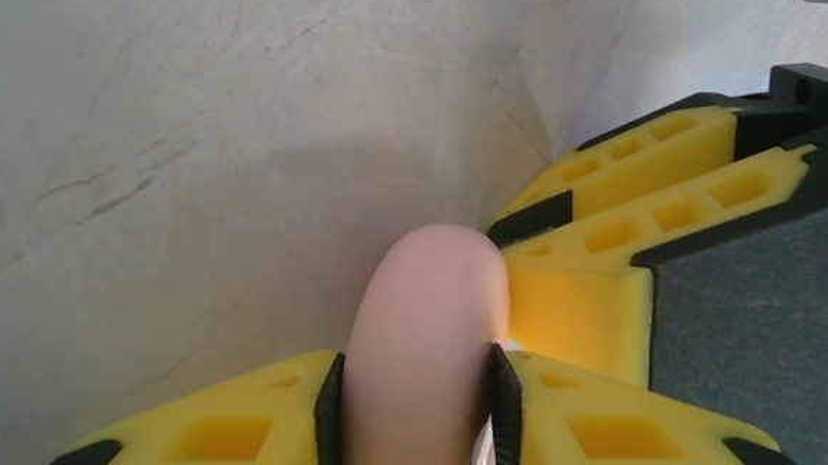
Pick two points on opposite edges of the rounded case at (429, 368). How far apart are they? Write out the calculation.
Real size ≈ 2.0 cm
Edge pixels: (349, 346), (481, 383)
Apparent size = √((481 − 349)² + (383 − 346)²) = 137 px
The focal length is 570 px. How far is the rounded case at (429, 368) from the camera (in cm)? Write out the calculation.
Depth = focal length × real size ÷ apparent size = 570 × 2.0 ÷ 137 = 8.3 cm
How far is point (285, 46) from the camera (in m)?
0.086
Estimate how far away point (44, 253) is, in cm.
6.8
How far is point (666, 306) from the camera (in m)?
0.092
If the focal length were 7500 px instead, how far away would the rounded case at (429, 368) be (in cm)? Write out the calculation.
Depth = focal length × real size ÷ apparent size = 7500 × 2.0 ÷ 137 = 109.5 cm
